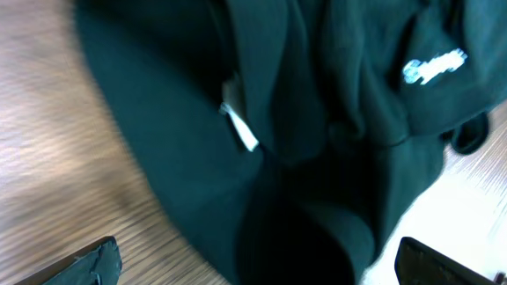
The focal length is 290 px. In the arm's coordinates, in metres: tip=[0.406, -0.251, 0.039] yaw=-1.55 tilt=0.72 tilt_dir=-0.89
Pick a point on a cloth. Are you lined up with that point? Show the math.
Cloth: at (253, 203)
Going straight down, the gripper lands at: (200, 217)
Error right in the image ≈ 0.029 m
Error up in the image ≈ 0.003 m
Image right, in the arm's axes = (cos(yaw), sin(yaw)) = (cos(-1.55), sin(-1.55)) = (0.021, -1.000)
Image up, in the arm's axes = (-sin(yaw), cos(yaw)) = (1.000, 0.021)
Move = error right · image right + error up · image up = 0.029 · (0.021, -1.000) + 0.003 · (1.000, 0.021) = (0.004, -0.029) m
Goal = tip + move = (0.406, -0.251) + (0.004, -0.029) = (0.410, -0.280) m
Length of the move = √(0.004² + (-0.029)²) = 0.029 m
Lined up (within 0.02 m)? 0.029 ≥ 0.02, so no
